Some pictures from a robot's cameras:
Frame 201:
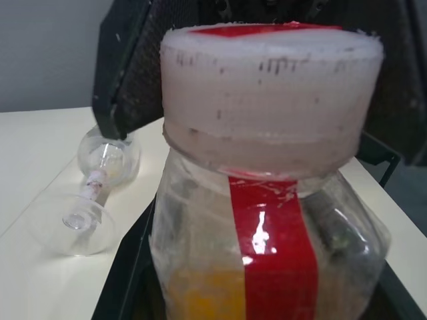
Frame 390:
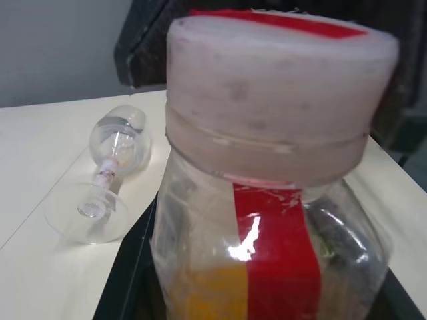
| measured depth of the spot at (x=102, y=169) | 11.6 inches |
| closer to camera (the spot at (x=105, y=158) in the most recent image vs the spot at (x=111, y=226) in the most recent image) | The spot at (x=111, y=226) in the most recent image |
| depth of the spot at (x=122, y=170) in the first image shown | 13.3 inches |
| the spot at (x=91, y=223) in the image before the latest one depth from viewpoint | 10.3 inches |
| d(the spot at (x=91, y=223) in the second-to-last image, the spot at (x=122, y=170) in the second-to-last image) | 3.6 inches |
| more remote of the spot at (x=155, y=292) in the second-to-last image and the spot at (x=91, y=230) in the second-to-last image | The spot at (x=91, y=230) in the second-to-last image |
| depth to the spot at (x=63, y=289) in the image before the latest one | 8.5 inches |
